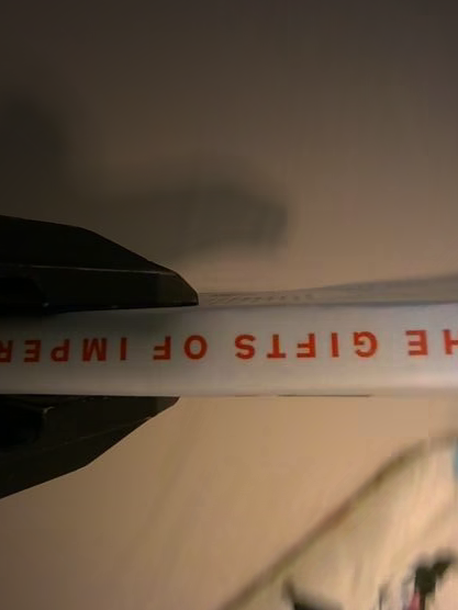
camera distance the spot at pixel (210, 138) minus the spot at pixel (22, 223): 322 millimetres
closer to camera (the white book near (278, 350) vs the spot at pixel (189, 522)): The white book near (278, 350)
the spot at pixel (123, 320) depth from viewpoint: 65 millimetres
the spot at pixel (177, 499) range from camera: 463 millimetres
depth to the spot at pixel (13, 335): 65 millimetres
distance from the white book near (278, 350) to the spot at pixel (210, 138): 362 millimetres
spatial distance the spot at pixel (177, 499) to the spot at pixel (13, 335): 443 millimetres
